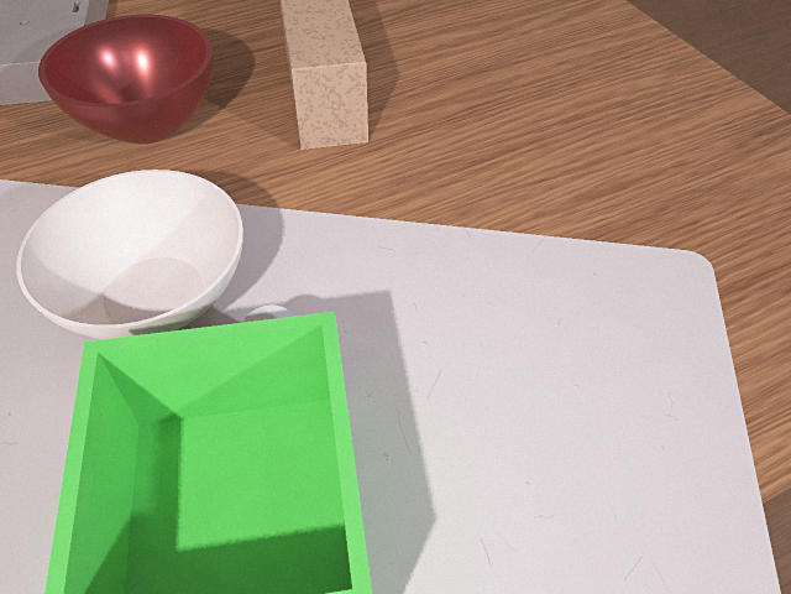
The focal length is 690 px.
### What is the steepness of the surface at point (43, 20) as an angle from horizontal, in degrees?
0

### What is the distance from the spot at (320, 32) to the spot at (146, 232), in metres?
0.178

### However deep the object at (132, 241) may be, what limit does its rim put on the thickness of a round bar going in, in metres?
0.111

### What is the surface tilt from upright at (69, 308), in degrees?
38

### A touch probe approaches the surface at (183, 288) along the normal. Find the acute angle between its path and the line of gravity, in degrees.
0

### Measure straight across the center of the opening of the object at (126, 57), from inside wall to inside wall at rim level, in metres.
0.105

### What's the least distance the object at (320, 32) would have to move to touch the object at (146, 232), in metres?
0.095

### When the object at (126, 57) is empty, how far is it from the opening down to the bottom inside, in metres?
0.053

